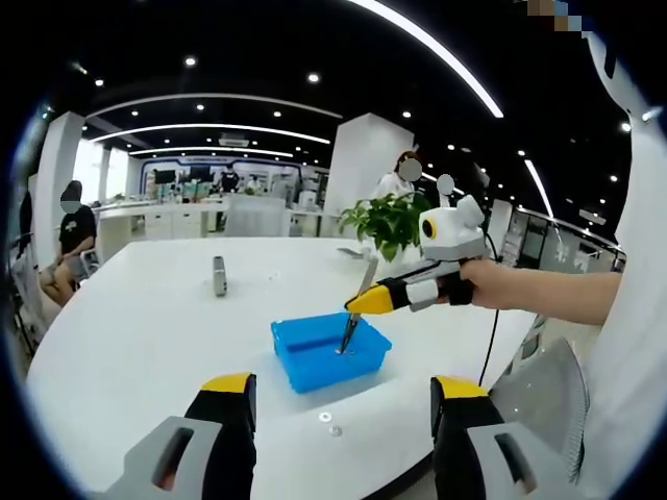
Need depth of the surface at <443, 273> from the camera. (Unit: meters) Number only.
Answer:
0.228
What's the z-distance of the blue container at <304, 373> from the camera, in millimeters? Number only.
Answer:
256
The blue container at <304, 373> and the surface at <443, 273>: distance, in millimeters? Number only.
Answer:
208
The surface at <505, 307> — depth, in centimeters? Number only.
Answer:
22.3
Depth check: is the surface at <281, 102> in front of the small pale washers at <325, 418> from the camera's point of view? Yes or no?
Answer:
No
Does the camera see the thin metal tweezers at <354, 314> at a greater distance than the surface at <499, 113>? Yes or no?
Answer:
No
